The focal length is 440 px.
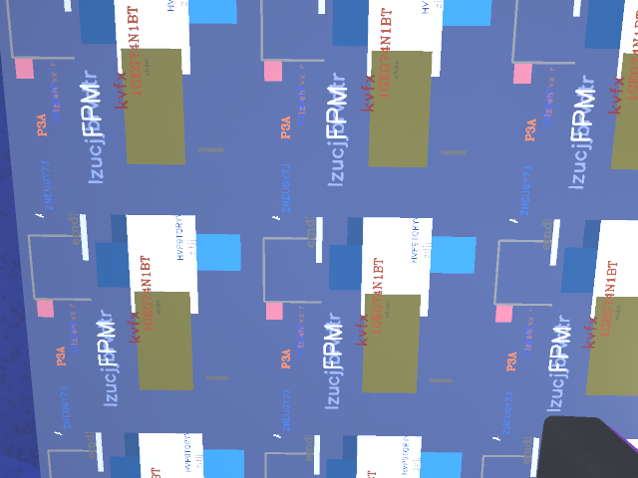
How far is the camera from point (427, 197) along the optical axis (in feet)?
0.425

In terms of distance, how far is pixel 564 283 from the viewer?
133 mm

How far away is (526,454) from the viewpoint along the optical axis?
142mm

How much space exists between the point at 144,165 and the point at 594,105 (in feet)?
0.433

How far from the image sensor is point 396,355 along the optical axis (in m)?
0.137

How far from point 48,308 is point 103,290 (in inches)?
0.72

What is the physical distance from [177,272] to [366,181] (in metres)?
0.063

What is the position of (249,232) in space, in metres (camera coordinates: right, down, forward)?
(-0.021, -0.002, 0.131)

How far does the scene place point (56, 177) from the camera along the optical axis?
12.9 cm

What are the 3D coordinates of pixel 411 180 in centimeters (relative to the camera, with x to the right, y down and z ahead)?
(2.7, -1.7, 12.9)

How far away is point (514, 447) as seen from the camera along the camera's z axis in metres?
0.142

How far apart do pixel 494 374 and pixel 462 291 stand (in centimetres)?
3.0

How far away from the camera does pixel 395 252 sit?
132mm

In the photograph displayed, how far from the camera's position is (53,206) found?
13.0 centimetres

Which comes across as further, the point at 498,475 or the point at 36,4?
the point at 498,475
